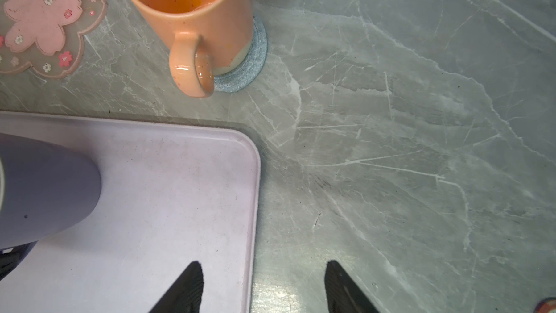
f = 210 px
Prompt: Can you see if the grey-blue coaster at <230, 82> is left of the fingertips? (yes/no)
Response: Yes

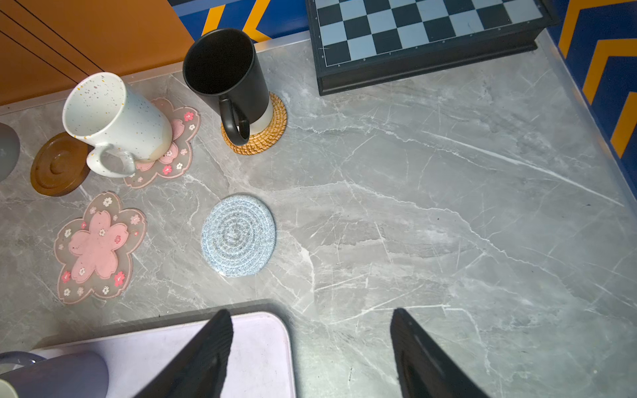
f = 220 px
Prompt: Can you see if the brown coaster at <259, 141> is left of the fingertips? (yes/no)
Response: Yes

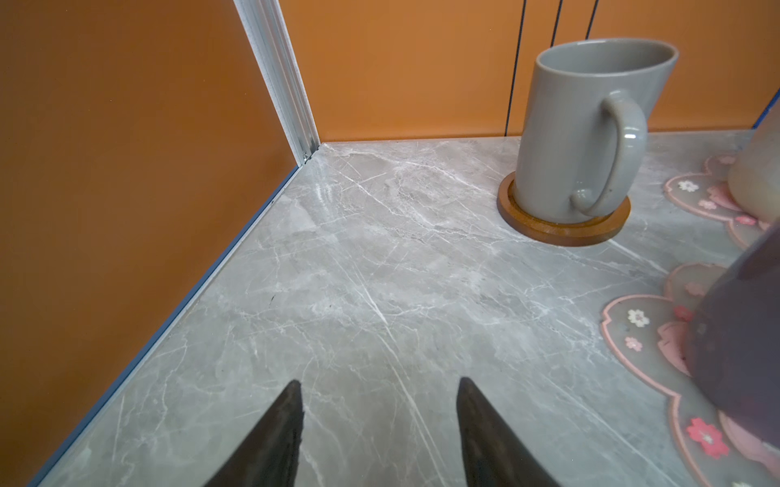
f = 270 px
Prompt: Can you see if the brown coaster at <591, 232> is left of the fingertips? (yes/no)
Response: No

